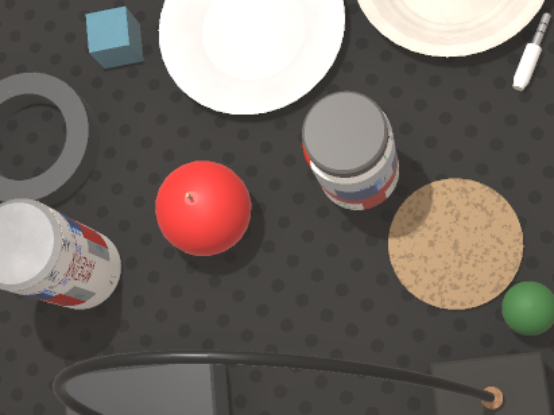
**Question:** Is the coaster at <456, 244> nearer than 31 centimeters to the camera or not? (yes/no)
**Answer:** No.

**Question:** Distance of the can at <45, 255> from the lens? A rough figure will do.
**Answer:** ~61 centimeters.

**Question:** What's the range from the camera to pixel <352, 100>? A rough figure will do.
**Answer:** ~61 centimeters.

**Question:** How distant is the coaster at <456, 244> from pixel <352, 100>? A rough figure will do.
**Answer:** ~15 centimeters.

